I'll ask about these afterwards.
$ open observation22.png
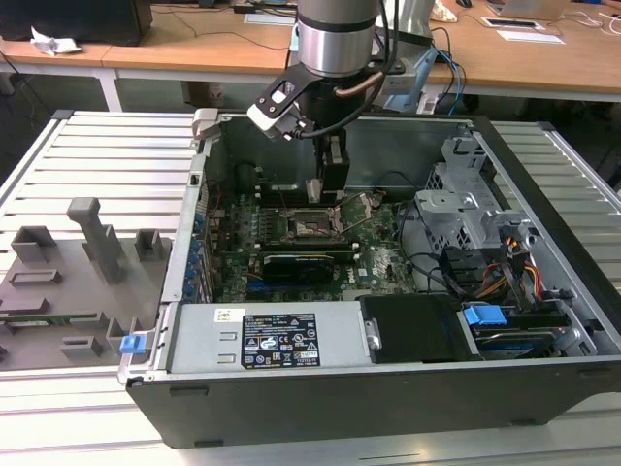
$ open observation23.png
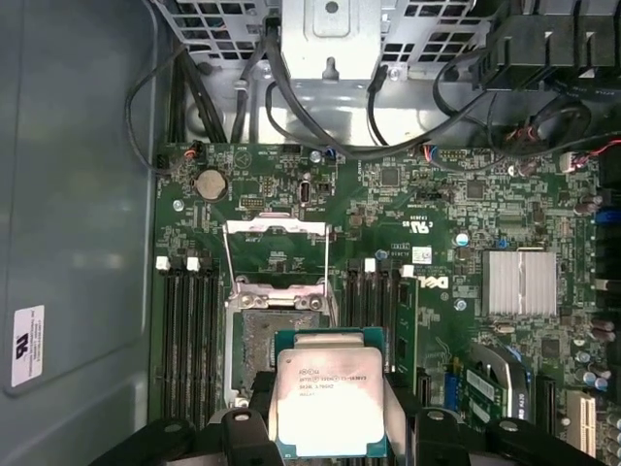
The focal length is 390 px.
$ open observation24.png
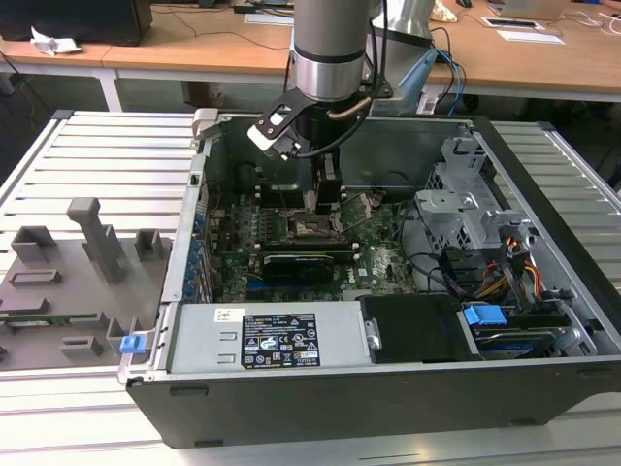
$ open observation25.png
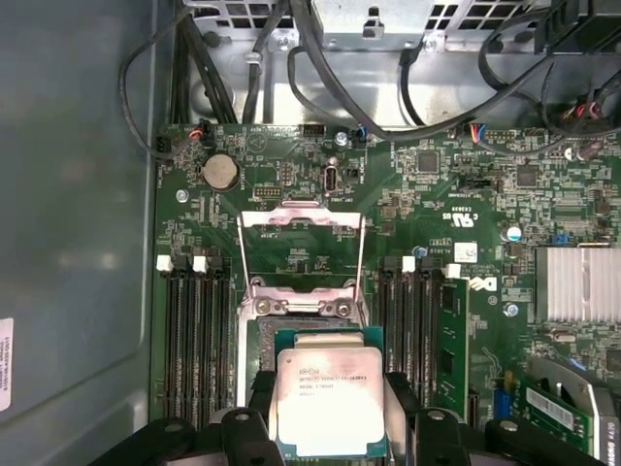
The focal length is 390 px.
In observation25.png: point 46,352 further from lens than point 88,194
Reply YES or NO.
NO
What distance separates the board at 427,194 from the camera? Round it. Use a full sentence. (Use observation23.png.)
In camera coordinates, the board at 427,194 has a depth of 25 centimetres.
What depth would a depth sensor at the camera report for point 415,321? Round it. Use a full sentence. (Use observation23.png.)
From the lens, point 415,321 is about 23 centimetres away.
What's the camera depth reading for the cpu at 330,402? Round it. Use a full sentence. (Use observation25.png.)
The photo places the cpu at 330,402 at a depth of 15 centimetres.
